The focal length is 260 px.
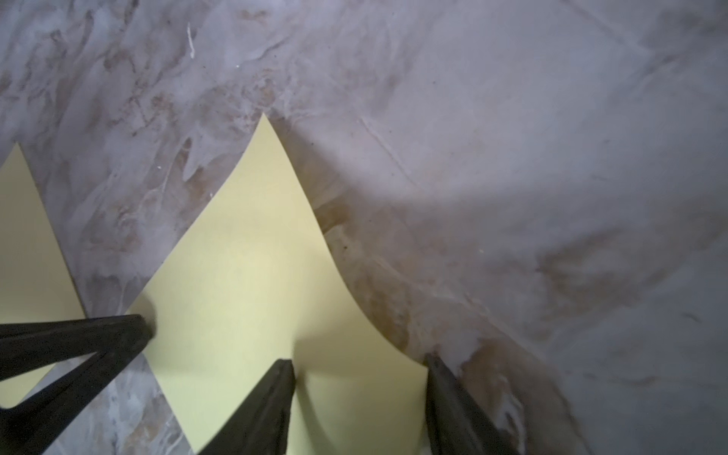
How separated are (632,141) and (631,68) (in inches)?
0.81

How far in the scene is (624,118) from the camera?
7.8 centimetres

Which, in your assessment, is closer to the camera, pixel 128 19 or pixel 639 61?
pixel 639 61

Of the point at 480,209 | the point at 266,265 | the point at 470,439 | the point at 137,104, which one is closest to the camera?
the point at 470,439

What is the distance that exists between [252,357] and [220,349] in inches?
0.78

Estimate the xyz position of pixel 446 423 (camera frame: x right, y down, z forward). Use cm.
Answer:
(2.7, 5.7, 7.9)

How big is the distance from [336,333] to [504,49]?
11.7 cm

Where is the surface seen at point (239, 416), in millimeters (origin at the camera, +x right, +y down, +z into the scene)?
(-31, 46, 67)

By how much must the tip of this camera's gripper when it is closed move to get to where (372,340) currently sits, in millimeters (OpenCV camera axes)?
(5, -8, 7)

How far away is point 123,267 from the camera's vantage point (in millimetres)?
152

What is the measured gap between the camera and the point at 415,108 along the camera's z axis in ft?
0.320

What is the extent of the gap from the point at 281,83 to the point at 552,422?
0.160 meters

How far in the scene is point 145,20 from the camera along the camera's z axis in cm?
14.4

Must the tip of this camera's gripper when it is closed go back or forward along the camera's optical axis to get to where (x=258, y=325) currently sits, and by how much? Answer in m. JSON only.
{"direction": "forward", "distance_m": 0.024}

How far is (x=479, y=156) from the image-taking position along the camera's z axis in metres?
0.091

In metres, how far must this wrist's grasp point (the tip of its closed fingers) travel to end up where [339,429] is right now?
0.028

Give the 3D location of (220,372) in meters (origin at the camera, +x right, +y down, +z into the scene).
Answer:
(-0.070, 0.068, 0.128)

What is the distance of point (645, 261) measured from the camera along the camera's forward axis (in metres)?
0.076

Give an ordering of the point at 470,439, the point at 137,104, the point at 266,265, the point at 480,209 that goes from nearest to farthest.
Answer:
the point at 470,439 < the point at 480,209 < the point at 266,265 < the point at 137,104

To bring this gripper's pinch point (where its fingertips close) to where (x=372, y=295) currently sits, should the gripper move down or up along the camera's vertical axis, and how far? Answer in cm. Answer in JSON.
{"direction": "up", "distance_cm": 2.4}

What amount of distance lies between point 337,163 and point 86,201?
17.3cm

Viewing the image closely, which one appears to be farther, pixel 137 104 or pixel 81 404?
pixel 137 104

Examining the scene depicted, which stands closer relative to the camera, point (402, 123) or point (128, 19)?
point (402, 123)

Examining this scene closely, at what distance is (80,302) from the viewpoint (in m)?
0.165

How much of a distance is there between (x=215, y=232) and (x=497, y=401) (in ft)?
0.454

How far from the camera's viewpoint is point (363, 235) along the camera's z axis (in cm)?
10.4

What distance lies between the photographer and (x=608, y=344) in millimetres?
79
